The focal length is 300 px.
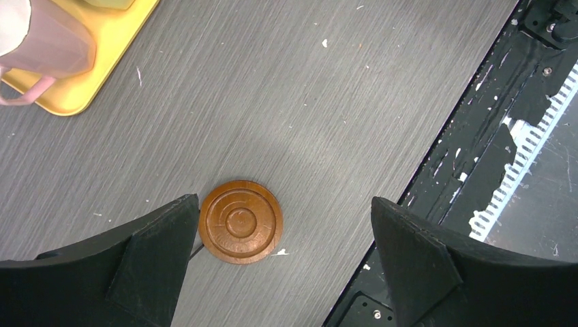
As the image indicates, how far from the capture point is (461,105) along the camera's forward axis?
0.392 m

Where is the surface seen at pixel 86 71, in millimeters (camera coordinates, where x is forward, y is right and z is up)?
(357, -248, 116)

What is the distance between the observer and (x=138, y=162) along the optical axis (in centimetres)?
38.0

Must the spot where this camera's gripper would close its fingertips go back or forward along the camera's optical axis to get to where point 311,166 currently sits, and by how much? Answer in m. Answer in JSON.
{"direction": "forward", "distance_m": 0.240}

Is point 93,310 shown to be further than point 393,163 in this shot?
No

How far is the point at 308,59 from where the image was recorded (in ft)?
1.249

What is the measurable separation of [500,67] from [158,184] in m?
0.480

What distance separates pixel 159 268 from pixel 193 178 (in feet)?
0.959

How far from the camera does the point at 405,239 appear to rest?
106 mm

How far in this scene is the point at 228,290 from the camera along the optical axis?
15.54 inches

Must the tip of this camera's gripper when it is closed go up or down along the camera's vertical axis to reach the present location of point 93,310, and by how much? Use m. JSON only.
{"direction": "down", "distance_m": 0.017}

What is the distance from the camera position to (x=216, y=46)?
1.231 ft

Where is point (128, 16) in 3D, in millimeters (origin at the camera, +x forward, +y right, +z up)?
(365, -201, 187)

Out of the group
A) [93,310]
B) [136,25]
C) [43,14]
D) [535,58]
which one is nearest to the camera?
[93,310]

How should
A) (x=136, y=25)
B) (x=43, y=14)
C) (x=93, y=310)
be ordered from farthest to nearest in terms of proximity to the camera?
(x=136, y=25) > (x=43, y=14) > (x=93, y=310)

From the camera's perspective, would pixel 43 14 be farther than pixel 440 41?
No

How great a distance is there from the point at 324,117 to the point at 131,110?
9.83 inches

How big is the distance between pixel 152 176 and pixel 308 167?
0.204 meters

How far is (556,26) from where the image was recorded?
37.9 centimetres

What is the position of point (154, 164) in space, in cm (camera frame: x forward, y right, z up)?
(38.1, -17.4, 0.1)

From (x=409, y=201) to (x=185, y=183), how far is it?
11.78 inches

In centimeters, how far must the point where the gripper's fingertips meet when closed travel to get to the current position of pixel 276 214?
23.9

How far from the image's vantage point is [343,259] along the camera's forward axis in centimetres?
39.8

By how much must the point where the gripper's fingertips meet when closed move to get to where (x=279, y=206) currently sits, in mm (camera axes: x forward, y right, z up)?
(236, -10, -35)

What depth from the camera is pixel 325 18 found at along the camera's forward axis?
0.378 m

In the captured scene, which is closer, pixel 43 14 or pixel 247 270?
pixel 43 14

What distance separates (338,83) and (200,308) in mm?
352
